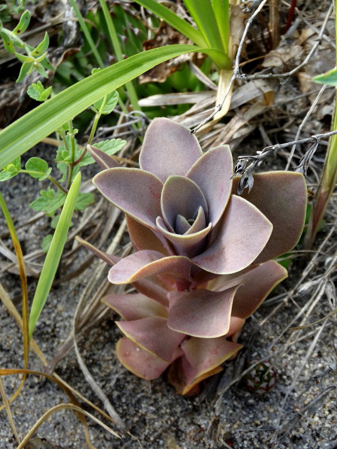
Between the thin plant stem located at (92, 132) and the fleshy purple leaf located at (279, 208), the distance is 8.3cm.
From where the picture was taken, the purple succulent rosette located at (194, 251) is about 24.7cm away.
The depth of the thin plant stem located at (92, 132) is 26.7cm.
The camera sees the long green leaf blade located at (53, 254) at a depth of 26.1cm.
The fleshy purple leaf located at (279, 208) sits 24.0cm from the camera.
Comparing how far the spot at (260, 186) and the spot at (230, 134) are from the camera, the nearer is the spot at (260, 186).
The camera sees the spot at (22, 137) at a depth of 22.6cm.
